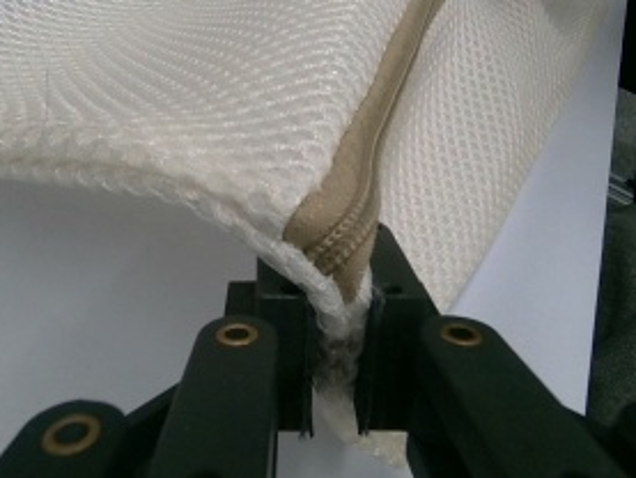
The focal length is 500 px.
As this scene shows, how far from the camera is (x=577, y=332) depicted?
0.166m

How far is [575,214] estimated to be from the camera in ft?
0.633

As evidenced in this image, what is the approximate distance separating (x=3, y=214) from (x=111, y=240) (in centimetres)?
4.3

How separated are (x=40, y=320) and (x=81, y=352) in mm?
18

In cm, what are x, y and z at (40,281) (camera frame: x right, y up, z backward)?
(-8.9, -1.4, -15.1)

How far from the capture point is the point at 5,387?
0.442ft

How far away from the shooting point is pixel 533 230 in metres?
0.188

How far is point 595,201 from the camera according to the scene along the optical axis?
197mm

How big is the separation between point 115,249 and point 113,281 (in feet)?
0.038

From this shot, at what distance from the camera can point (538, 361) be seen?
16.0 cm

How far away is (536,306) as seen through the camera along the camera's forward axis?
0.557 feet

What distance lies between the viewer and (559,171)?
20.5 centimetres

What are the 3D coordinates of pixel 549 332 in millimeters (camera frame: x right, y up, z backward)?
(73, -29, -165)

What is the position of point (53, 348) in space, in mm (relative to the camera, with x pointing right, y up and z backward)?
(-78, -32, -140)

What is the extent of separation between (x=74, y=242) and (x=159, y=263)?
0.031m

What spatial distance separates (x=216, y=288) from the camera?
15.0 centimetres
